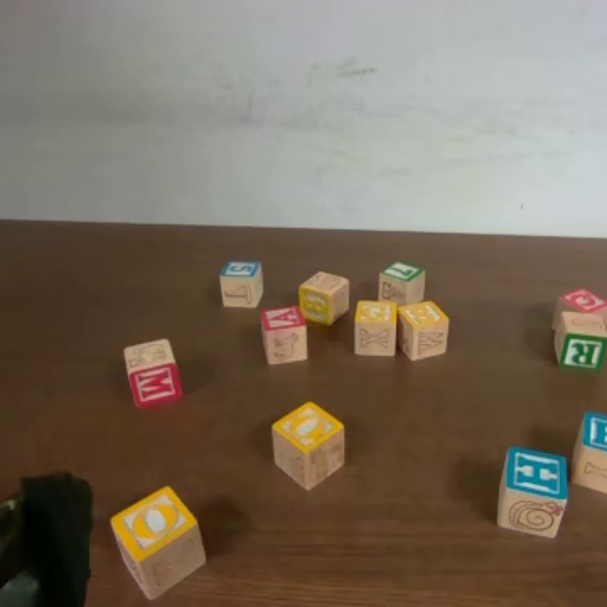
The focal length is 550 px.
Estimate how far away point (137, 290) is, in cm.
50.4
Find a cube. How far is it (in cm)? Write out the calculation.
Position in the image: (533, 491)
Opposite edges: (525, 531), (542, 452)
Size in pixels = sqrt((542 - 525)^2 + (531 - 452)^2) = 81 px
Real size ≈ 4.1 cm
Distance from the camera = focal length * real size / size in pixels = 550 * 4.1 / 81 = 27.8 cm
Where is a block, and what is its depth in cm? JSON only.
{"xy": [154, 528], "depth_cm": 24.8}
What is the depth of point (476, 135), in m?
0.567
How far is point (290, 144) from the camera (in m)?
0.584
